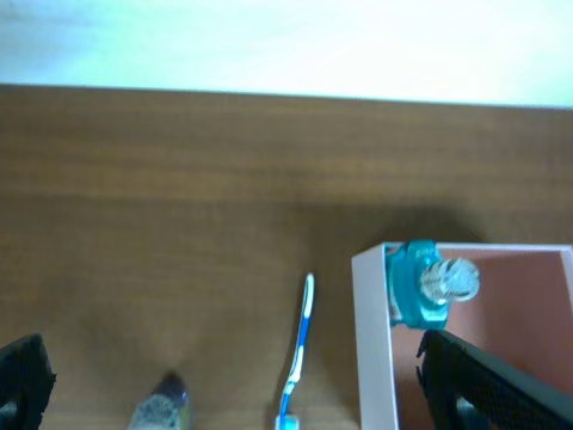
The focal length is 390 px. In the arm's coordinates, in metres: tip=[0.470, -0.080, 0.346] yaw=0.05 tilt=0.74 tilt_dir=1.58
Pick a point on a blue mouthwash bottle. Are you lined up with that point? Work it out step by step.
Blue mouthwash bottle: at (431, 281)
Where the gripper would land, going straight down: (224, 334)
Gap right in the picture ≈ 0.160 m
Gap up in the picture ≈ 0.044 m
Picture right, in the arm's axes = (cos(yaw), sin(yaw)) = (cos(0.05), sin(0.05)) = (0.999, 0.050)
Picture up, in the arm's axes = (-sin(yaw), cos(yaw)) = (-0.050, 0.999)
Move = gap right * picture right + gap up * picture up = 0.160 * (0.999, 0.050) + 0.044 * (-0.050, 0.999) = (0.158, 0.052) m
New position = tip + move = (0.470, -0.080) + (0.158, 0.052) = (0.628, -0.028) m
Distance to move = sqrt(0.158^2 + 0.052^2) = 0.166 m
Lined up (within 0.02 m)? 0.166 >= 0.02, so no
